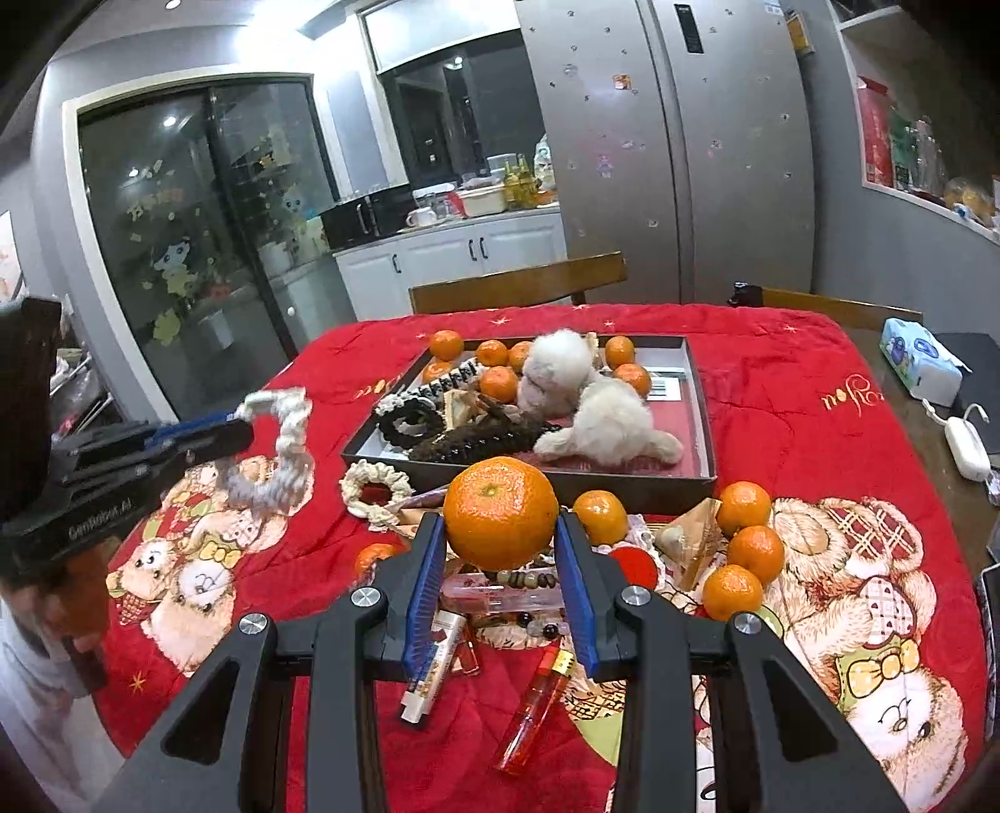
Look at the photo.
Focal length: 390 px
What's the distance from my viewpoint to the tray?
246 mm
Judging from the image, how far is the small tube near (547,687) from the tray near (650,486)?
146 mm
What gripper opening do I need for the tangerine near (501,506)?
36 mm
What's nearer the camera in this picture, the red cloth or the small tube near (547,687)?
the small tube
